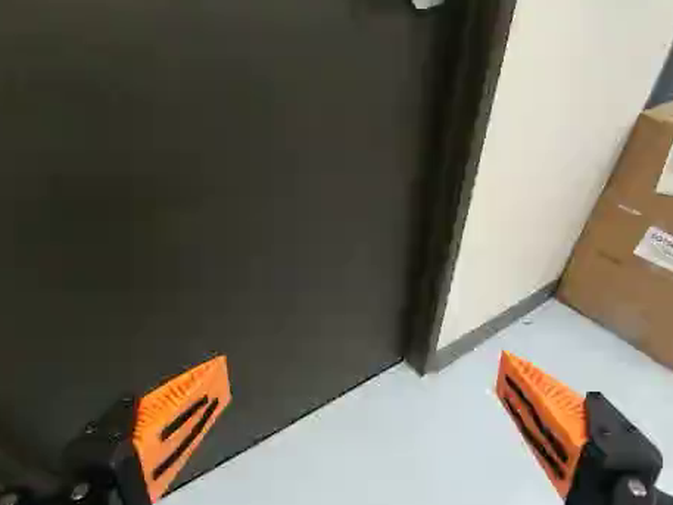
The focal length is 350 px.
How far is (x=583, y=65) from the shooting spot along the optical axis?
29.44 inches

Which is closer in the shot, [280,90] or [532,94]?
[280,90]

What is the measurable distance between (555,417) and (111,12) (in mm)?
547

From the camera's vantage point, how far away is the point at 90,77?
437mm

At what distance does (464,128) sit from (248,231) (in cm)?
44.9

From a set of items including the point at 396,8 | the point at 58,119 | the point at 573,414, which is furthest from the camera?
the point at 396,8

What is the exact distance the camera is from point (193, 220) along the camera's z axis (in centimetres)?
58.2

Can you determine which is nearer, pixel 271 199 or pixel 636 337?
pixel 271 199

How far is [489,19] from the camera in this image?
572 millimetres

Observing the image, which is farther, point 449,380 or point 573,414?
point 449,380

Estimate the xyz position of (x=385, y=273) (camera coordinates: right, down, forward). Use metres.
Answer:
(0.123, 0.053, 0.882)

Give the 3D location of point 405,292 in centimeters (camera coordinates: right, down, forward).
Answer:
(19.5, 11.3, 97.4)

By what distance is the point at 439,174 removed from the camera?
0.76 m

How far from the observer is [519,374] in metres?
0.15

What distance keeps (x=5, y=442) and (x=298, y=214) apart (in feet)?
1.89

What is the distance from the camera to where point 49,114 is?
1.425ft

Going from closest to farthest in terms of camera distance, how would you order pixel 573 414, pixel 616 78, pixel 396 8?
pixel 573 414
pixel 396 8
pixel 616 78

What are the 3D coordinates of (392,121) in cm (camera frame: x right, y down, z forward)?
(10.4, -23.9, 66.4)

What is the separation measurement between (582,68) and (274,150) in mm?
687

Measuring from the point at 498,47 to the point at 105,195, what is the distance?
0.64 meters

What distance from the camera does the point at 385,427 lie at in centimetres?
94.9

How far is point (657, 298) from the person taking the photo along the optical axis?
1.07 m

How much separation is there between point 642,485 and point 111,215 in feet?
1.99
